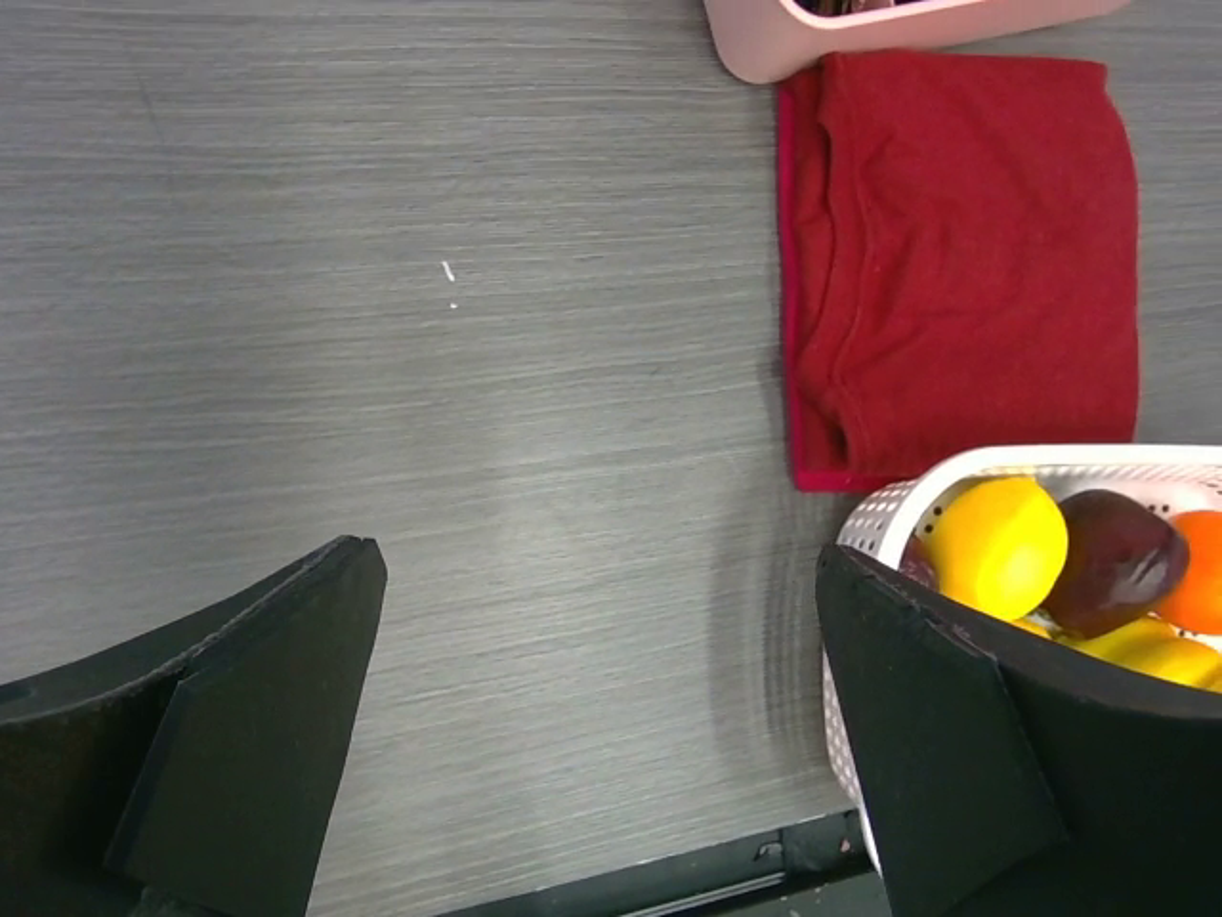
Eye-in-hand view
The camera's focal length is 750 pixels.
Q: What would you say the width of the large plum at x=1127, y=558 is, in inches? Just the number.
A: 2.4
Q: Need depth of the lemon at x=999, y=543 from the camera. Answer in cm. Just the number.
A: 39.4
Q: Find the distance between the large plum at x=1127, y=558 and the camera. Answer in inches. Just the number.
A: 15.9
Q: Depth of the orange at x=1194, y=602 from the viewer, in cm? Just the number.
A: 43.1
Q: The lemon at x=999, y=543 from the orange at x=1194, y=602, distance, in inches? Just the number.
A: 5.7
